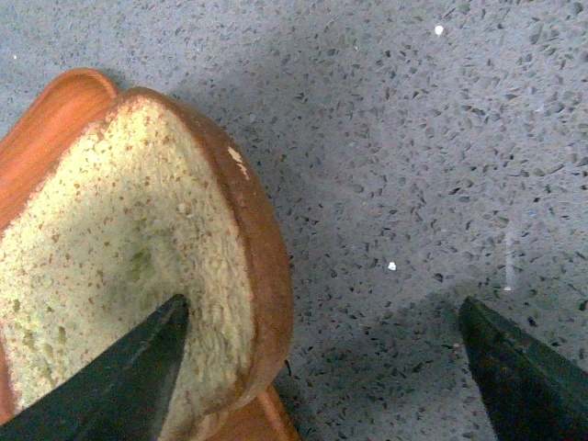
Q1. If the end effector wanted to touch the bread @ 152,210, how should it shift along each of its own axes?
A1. Left 1.9 inches, then up 0.8 inches, then forward 0.7 inches.

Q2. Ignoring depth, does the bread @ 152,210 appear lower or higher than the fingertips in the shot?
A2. Higher.

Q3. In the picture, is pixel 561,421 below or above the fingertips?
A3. Below.

